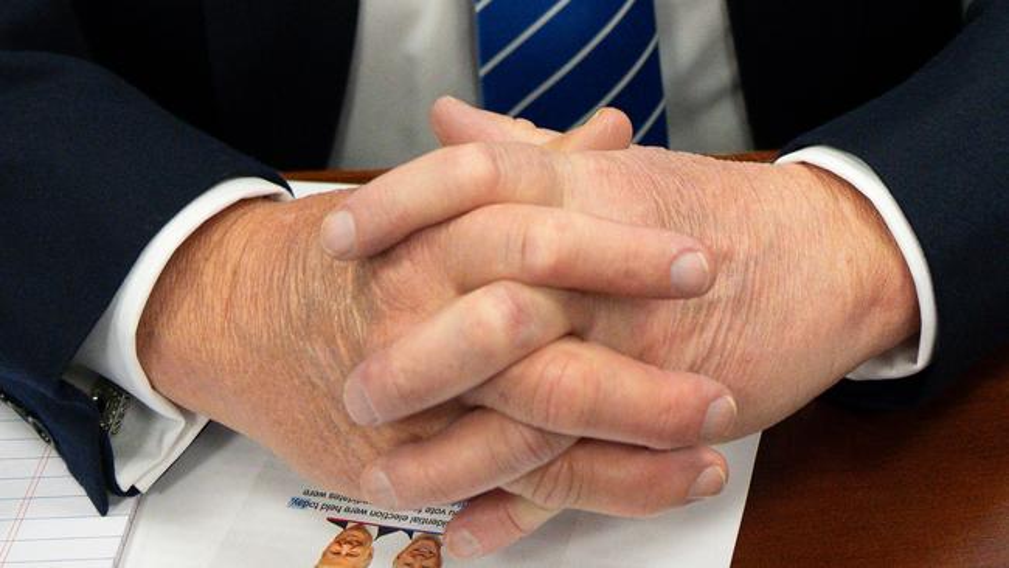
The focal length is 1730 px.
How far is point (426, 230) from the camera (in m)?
0.454
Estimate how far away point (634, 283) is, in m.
0.438
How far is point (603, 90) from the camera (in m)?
0.674
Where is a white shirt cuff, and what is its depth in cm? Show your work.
Location: (120, 359)
Opposite edges: (120, 486), (216, 185)
Size in the image = √((216 - 120)² + (486 - 185)²) = 316 px
Real size ≈ 9.3 cm
Depth = focal length · real size / size in the image = 1730 · 9.3 / 316 = 50.9 cm
